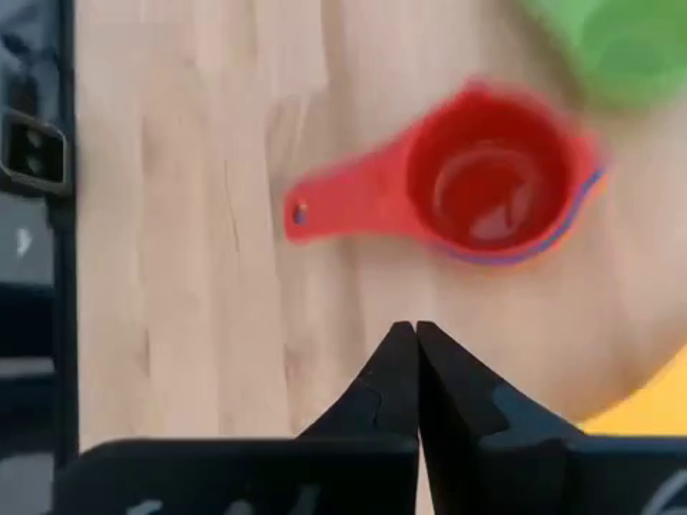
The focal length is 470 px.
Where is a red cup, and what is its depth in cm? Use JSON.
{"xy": [478, 183], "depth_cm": 24.0}
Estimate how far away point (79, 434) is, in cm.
29.7
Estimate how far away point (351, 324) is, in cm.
26.5
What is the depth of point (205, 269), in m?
0.29
